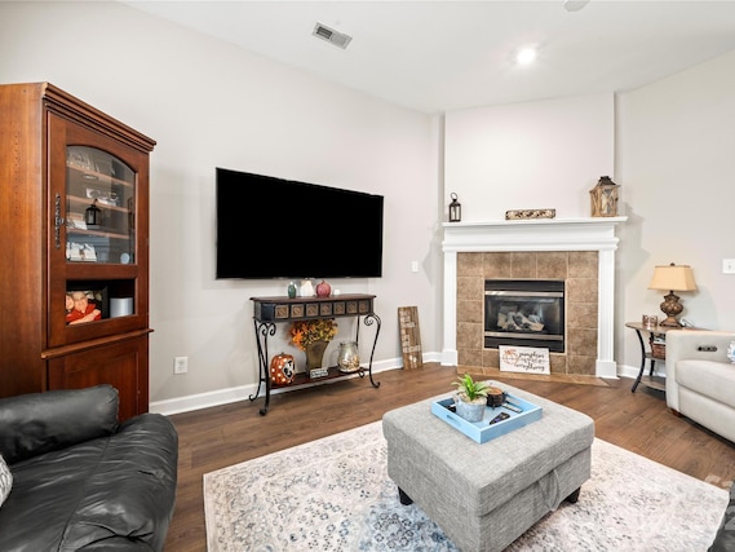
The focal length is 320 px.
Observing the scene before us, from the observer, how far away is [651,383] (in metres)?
2.82

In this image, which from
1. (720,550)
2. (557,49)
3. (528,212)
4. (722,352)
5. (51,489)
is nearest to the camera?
(720,550)

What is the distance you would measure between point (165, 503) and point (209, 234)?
6.64ft

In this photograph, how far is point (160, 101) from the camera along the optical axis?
2452 mm

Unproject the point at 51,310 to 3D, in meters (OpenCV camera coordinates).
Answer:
(-1.47, 0.16, 1.54)

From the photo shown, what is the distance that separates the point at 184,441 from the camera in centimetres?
212

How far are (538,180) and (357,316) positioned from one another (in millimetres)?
2478

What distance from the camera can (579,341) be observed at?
333 centimetres

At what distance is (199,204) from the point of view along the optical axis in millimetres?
2591

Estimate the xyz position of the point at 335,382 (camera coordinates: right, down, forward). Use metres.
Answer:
(-0.31, 1.04, 3.19)

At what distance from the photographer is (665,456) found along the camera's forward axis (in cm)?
189

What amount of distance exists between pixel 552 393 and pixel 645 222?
204 cm

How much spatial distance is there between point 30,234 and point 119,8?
73.6 inches

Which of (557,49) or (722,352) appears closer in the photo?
(722,352)

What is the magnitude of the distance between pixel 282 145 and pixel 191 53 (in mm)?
903

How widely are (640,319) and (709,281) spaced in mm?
650

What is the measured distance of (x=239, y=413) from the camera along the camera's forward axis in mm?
2535

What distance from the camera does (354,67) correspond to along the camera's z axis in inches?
118

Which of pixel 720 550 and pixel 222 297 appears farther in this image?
pixel 222 297

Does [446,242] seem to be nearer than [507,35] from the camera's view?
No

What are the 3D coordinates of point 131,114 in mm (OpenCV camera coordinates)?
(-1684, -1151, 2354)

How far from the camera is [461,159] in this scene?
12.3 feet

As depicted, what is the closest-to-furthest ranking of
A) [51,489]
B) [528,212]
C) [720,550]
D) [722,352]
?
[720,550], [51,489], [722,352], [528,212]
